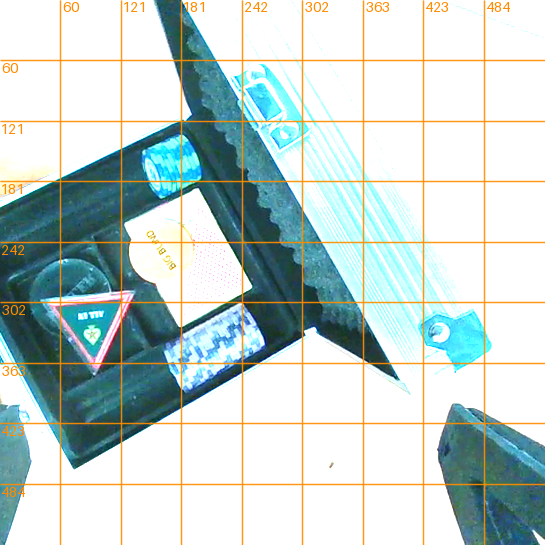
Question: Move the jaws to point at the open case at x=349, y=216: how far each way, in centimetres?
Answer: 3.6 cm to the right, 2.6 cm up

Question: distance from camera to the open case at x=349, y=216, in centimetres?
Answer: 14.1 cm

